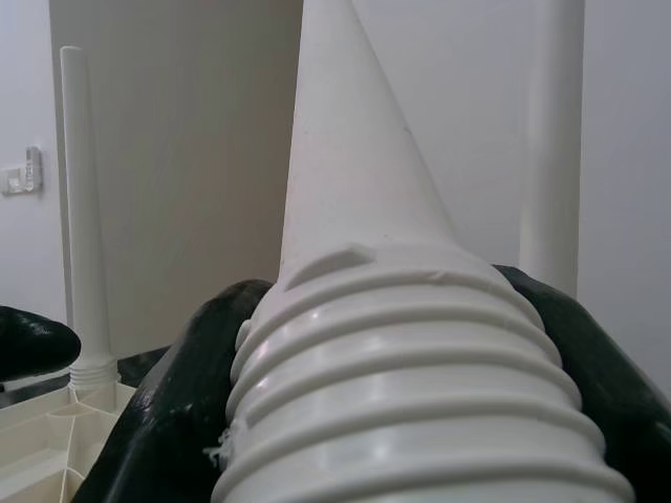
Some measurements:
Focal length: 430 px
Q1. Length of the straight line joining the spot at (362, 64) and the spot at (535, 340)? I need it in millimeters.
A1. 70 mm.

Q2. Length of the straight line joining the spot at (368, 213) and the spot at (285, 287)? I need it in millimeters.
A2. 18 mm.

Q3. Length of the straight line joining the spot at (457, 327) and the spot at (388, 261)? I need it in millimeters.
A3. 14 mm.

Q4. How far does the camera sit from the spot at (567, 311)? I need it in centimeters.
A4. 7.1 cm.

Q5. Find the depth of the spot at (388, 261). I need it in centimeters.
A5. 6.1 cm.

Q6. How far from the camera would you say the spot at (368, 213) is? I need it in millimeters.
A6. 69 mm.

